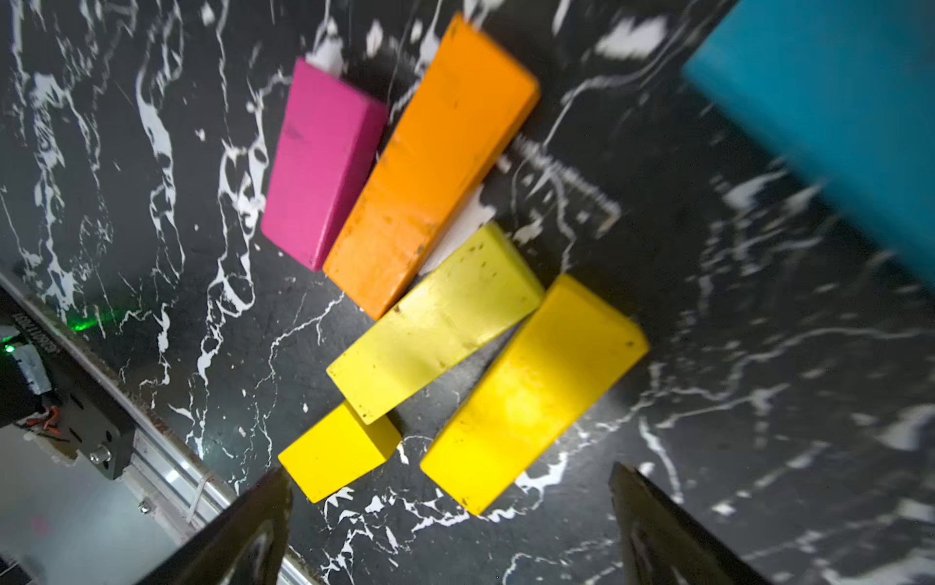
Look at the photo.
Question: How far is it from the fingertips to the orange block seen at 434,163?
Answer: ~0.088 metres.

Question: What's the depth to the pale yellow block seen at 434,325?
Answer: ~0.114 metres.

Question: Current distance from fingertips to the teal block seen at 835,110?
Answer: ~0.120 metres.

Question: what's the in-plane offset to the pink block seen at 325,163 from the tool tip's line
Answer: 0.045 metres to the left, 0.076 metres up.

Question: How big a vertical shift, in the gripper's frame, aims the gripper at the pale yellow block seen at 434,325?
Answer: 0.029 metres up.

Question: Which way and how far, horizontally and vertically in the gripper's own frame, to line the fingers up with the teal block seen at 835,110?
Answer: 0.079 metres to the right, 0.090 metres up.

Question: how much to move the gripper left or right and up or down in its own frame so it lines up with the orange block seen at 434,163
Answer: 0.007 metres to the left, 0.077 metres up.

